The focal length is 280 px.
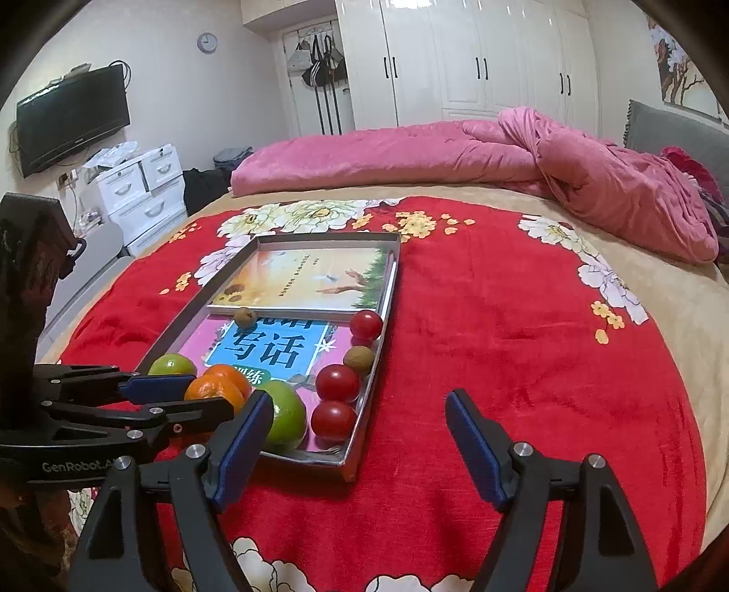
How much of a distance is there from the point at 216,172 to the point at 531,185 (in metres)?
1.741

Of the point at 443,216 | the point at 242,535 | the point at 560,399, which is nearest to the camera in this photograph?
the point at 242,535

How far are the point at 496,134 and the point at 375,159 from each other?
0.522m

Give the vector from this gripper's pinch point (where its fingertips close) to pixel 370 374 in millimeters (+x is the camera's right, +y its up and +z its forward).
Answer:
(5, -1, 60)

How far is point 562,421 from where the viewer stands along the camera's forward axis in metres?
0.159

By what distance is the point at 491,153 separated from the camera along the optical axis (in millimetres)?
567

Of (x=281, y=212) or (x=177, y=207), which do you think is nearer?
(x=281, y=212)

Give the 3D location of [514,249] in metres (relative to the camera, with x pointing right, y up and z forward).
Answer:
(0.203, 0.092, 0.324)

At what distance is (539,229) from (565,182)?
0.765 feet

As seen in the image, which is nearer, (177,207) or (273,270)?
(273,270)

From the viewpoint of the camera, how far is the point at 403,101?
75.55 inches

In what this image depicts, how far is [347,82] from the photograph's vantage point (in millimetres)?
2292

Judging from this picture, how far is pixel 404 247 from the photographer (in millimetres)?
373

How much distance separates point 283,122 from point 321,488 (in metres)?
3.637

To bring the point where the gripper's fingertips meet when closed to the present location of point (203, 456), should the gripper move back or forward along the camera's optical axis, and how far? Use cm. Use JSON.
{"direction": "back", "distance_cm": 6.4}

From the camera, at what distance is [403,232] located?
40.4 cm

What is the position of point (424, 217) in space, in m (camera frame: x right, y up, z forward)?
(0.103, 0.165, 0.427)

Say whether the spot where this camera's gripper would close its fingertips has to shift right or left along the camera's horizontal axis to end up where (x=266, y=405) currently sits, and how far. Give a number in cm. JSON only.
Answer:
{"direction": "left", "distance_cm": 3.9}

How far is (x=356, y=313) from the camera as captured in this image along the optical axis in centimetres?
25.1

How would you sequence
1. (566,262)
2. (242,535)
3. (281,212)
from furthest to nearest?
(281,212) > (566,262) > (242,535)

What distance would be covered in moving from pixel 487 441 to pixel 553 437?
0.134 meters

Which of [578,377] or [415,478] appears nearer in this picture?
[415,478]

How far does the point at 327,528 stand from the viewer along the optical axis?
13.6cm

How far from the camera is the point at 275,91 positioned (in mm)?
2353

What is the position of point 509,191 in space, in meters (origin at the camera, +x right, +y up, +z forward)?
(0.373, 0.323, 0.583)

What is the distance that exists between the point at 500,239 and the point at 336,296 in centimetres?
24.5

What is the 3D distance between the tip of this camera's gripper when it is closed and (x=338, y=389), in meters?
0.065
